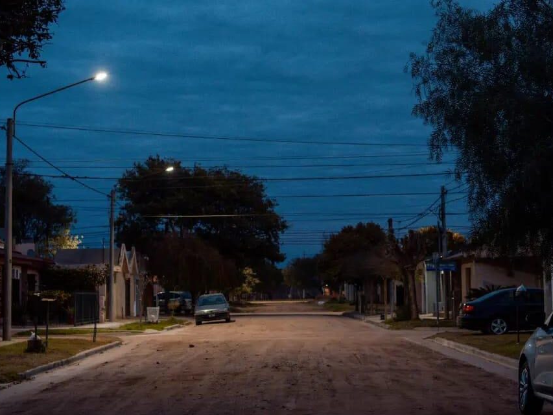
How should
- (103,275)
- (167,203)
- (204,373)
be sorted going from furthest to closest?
1. (167,203)
2. (103,275)
3. (204,373)

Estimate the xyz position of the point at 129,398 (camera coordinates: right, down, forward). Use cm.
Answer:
(-232, 301, 1453)

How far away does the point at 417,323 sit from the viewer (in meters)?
40.2

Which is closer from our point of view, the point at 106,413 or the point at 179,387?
the point at 106,413

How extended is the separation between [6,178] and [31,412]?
16.5m

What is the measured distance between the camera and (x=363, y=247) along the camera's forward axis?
246 feet

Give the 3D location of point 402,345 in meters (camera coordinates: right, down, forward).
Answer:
(3.79, 4.15, 27.65)

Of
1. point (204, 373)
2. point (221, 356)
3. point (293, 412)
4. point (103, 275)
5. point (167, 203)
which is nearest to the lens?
point (293, 412)

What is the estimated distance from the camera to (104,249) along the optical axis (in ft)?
184

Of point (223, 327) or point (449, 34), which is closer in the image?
point (449, 34)

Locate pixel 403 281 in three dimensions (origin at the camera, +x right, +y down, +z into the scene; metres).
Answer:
(6.15, 3.56, 44.36)

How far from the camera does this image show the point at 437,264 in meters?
38.9

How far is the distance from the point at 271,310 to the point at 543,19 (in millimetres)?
65877

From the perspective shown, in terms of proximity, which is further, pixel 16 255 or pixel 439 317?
pixel 439 317

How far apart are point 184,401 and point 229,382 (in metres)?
2.85

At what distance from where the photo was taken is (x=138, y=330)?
39.9 metres

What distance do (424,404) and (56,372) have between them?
1004 cm

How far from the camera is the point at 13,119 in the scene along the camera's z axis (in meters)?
28.0

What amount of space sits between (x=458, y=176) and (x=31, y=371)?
9822 millimetres

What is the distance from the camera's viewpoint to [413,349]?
84.0 ft

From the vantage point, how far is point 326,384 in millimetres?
16083

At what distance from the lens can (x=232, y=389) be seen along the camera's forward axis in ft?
50.8

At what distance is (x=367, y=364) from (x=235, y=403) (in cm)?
732
